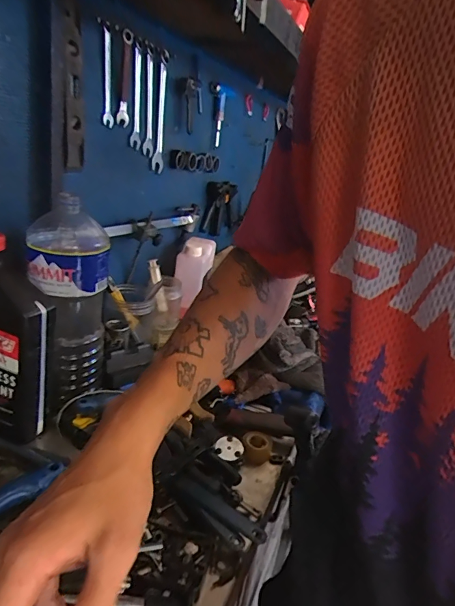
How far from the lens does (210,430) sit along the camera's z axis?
556 millimetres

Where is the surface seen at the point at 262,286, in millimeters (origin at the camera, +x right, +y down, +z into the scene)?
(34, -17, 403)

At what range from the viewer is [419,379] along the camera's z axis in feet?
0.811

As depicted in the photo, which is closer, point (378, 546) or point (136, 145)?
point (378, 546)

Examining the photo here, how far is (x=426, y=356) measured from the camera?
0.237m

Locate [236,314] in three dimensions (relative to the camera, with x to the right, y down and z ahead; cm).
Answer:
(0.9, 1.0, 37.7)

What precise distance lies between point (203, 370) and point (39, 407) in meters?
0.298

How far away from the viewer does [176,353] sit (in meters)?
0.332

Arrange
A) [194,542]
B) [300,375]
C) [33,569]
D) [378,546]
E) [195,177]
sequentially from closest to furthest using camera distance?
[33,569] < [378,546] < [194,542] < [300,375] < [195,177]

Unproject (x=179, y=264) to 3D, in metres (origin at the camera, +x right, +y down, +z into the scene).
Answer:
(-0.108, -0.086, 0.905)

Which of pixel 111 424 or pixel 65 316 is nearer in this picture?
pixel 111 424

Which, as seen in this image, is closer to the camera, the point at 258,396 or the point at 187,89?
the point at 258,396

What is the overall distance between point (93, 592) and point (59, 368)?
0.382m

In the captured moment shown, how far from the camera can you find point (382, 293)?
25.2 cm

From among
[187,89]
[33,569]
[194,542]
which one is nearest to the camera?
[33,569]

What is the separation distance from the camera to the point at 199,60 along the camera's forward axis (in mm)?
882

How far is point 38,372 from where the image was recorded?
503 mm

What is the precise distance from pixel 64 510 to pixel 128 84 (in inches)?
26.77

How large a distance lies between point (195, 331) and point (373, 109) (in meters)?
0.214

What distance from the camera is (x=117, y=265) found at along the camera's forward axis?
0.761 m

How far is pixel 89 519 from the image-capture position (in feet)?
0.773

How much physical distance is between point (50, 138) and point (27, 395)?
346 millimetres

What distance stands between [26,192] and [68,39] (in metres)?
0.213
